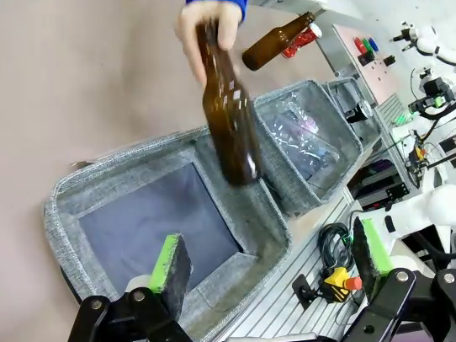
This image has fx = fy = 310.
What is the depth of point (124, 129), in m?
0.41
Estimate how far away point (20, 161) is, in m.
0.28
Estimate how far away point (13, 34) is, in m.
0.31
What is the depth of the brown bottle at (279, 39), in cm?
68.5
